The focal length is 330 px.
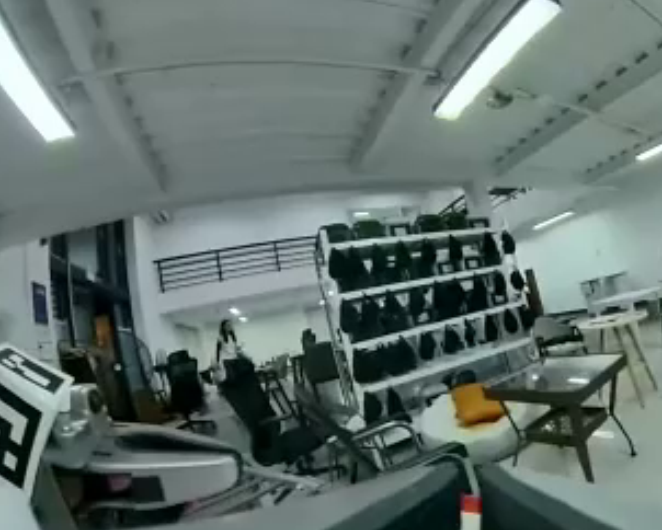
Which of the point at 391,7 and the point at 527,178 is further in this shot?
the point at 527,178

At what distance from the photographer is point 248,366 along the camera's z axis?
284.0 centimetres

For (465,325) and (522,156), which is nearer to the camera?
(465,325)

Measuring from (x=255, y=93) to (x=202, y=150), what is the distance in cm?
86.6

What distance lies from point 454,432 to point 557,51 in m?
3.148

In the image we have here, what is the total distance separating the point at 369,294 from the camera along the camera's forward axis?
9.318 feet

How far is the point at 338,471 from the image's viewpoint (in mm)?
2482

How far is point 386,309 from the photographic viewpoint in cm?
285.7

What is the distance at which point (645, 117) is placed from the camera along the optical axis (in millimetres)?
2599

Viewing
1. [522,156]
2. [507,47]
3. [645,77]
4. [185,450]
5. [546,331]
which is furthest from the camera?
[522,156]

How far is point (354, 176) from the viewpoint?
11.948 feet

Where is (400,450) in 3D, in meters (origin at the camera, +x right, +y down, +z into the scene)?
(0.505, 1.613, 2.596)

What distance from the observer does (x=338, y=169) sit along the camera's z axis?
3.618 meters

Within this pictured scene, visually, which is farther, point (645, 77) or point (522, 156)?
point (522, 156)

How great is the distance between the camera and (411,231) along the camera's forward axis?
3189mm

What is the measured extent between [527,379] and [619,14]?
269.5 cm

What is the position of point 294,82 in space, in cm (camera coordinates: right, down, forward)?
(-33.0, -132.5, 242.0)

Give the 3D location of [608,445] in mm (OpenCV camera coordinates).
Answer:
(1674, 1182, 1387)

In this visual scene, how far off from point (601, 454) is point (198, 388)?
508.5 cm

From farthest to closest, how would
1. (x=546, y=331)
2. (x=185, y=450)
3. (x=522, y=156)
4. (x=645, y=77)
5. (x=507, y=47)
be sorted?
(x=522, y=156)
(x=546, y=331)
(x=645, y=77)
(x=507, y=47)
(x=185, y=450)

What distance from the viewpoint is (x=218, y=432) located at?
458.6 cm

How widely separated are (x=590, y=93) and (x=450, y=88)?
1825mm

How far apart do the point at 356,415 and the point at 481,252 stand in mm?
2062
